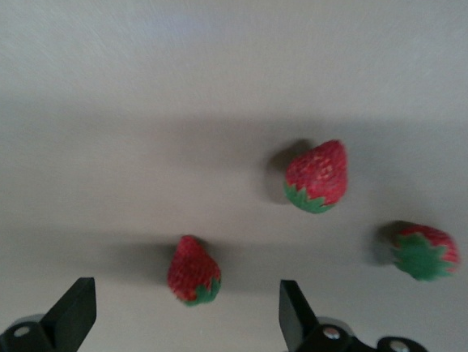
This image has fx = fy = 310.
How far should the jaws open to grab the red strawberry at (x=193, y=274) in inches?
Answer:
1.4 in.
